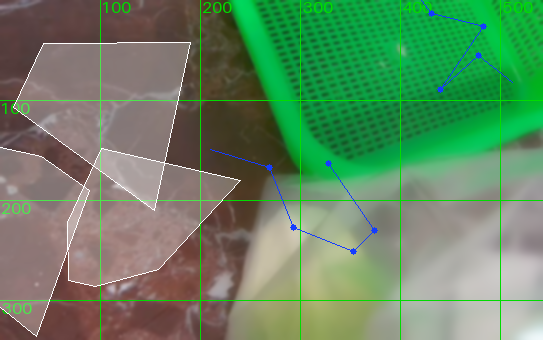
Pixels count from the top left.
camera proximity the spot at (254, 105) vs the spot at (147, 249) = spot at (147, 249)
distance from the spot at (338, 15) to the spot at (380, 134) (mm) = 125
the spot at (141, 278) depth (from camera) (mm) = 329
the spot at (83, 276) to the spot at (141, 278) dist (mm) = 35
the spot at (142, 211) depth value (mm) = 344
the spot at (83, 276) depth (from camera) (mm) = 322
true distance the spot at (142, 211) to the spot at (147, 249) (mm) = 26
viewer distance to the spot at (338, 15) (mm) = 441
